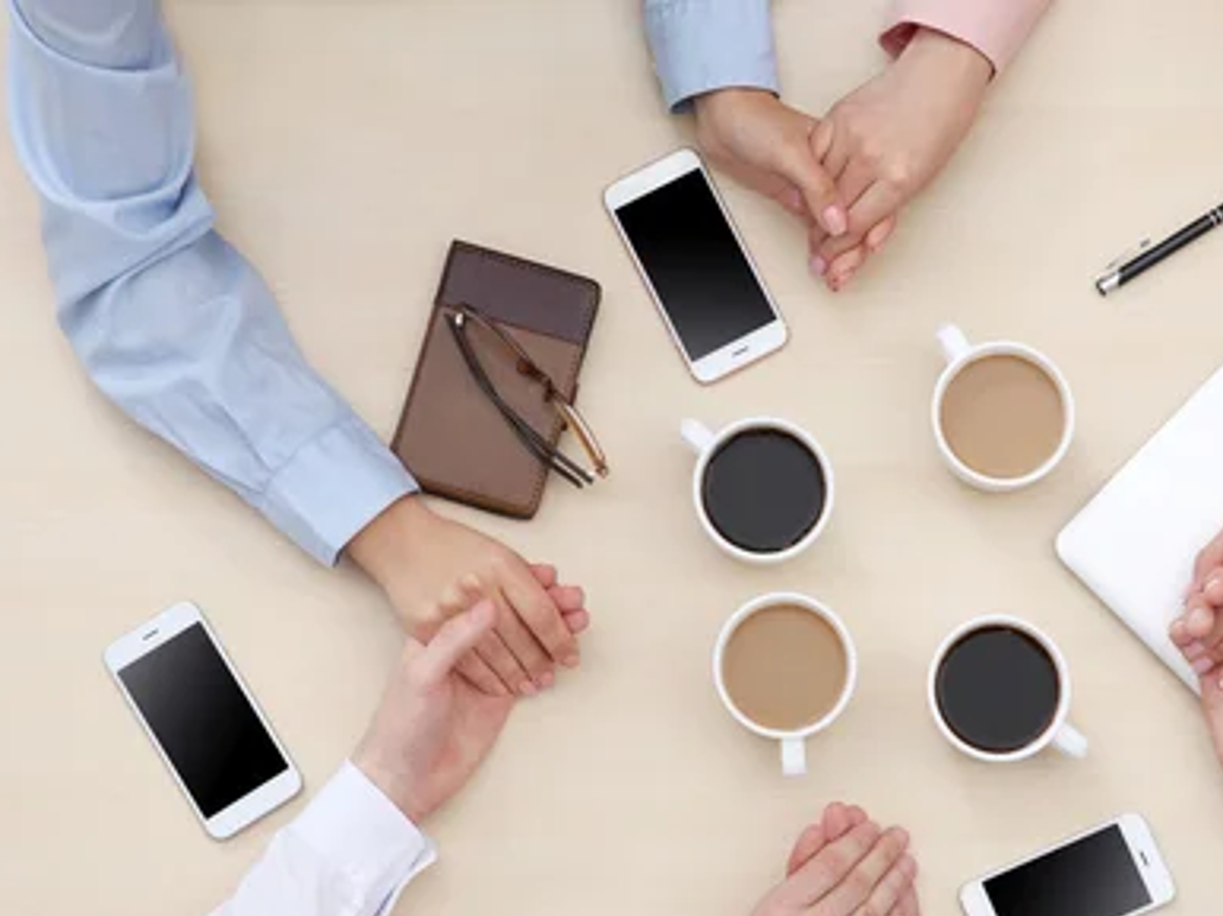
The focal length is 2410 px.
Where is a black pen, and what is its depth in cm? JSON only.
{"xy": [1183, 236], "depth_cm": 149.6}
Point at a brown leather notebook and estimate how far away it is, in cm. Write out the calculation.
Location: (461, 407)
Opposite edges: (461, 499), (527, 261)
Size in pixels = √((527 − 461)² + (499 − 261)²) = 247 px
Real size ≈ 15.1 cm
Distance from the camera = focal length × real size / size in pixels = 2410 × 15.1 / 247 = 147.3 cm
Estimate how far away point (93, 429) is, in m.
1.480
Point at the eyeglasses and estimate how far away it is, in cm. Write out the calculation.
Location: (549, 397)
Opposite edges: (448, 305), (594, 480)
Size in pixels = √((594 − 448)² + (480 − 305)²) = 228 px
Real size ≈ 13.9 cm
Distance from the camera = focal length × real size / size in pixels = 2410 × 13.9 / 228 = 146.9 cm
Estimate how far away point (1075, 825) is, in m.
1.451
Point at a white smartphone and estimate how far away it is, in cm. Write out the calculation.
Location: (695, 267)
Opposite edges: (647, 166), (746, 362)
Size in pixels = √((746 − 647)² + (362 − 166)²) = 220 px
Real size ≈ 13.6 cm
Distance from the camera = focal length × real size / size in pixels = 2410 × 13.6 / 220 = 149.0 cm
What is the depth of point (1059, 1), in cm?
153.1
